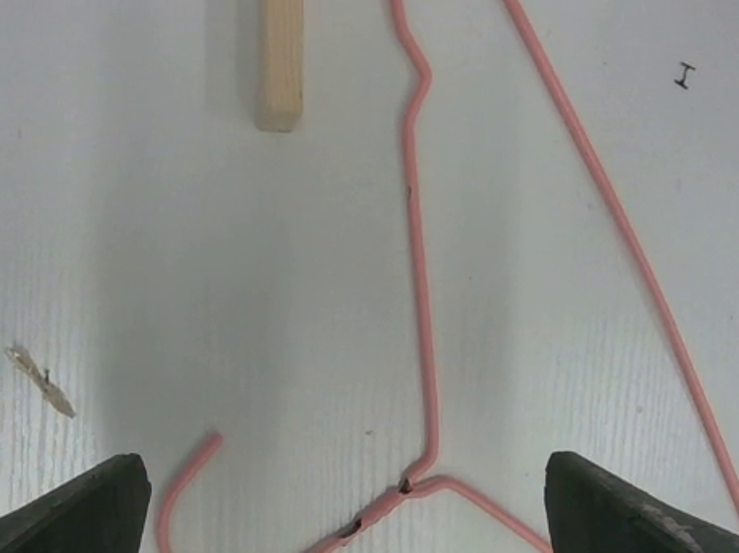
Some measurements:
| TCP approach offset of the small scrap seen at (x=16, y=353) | 7 cm |
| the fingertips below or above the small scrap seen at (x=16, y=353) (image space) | below |
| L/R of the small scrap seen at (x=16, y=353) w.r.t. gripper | left |
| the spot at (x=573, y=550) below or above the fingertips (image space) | below |
